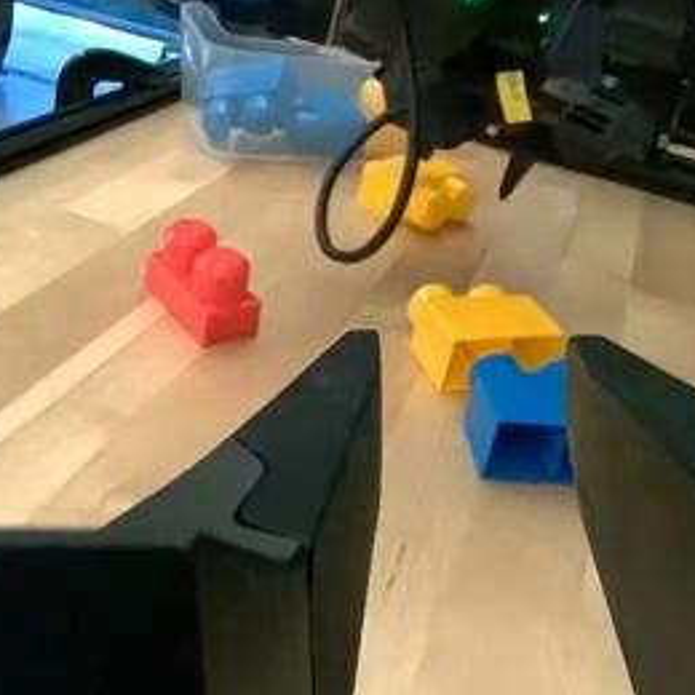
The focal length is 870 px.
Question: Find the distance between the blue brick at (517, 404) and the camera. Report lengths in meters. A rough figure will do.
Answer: 0.37 meters.

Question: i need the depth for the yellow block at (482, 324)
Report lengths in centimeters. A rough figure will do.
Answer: 42 centimeters.

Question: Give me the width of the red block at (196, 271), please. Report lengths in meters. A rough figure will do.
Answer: 0.05 meters.

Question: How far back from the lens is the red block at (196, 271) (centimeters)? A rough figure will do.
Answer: 42 centimeters.

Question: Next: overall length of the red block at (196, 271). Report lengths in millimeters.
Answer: 67 millimeters.

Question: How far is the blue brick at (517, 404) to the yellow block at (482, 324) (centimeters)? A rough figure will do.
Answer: 6 centimeters.

